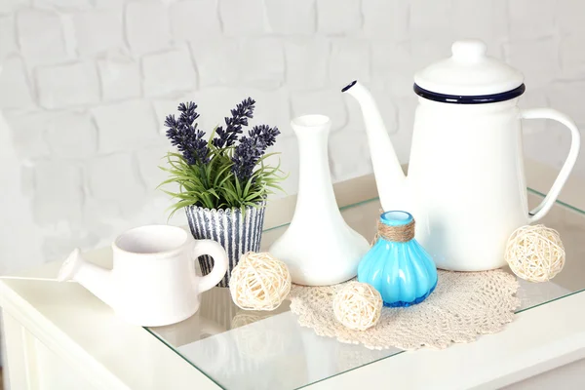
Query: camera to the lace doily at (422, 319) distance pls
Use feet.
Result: 4 ft
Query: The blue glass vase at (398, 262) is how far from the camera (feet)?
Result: 4 ft
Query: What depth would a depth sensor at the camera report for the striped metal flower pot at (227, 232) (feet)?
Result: 4 ft
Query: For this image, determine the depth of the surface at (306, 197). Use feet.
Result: 4 ft
